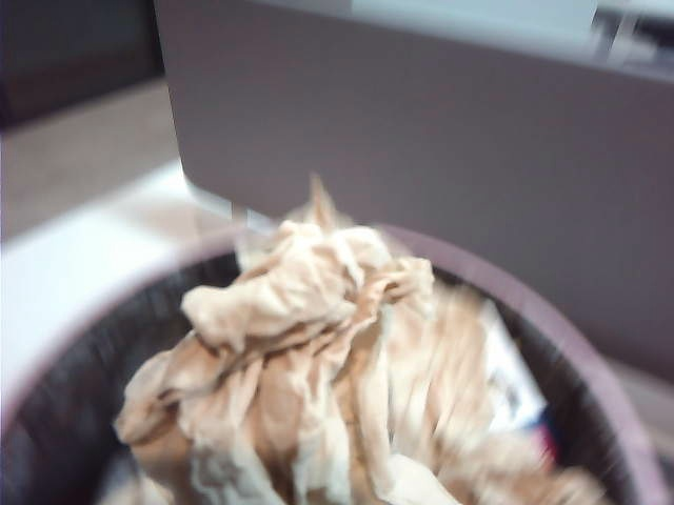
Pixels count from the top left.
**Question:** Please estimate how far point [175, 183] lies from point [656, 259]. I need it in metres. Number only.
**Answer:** 0.702

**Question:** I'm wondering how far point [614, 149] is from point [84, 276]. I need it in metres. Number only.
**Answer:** 0.616

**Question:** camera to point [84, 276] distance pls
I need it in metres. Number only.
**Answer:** 0.626

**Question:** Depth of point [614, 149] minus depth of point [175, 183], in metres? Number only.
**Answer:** -0.426

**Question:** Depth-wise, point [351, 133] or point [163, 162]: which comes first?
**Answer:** point [351, 133]

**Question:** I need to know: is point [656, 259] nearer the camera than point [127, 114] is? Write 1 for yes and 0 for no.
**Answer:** 1

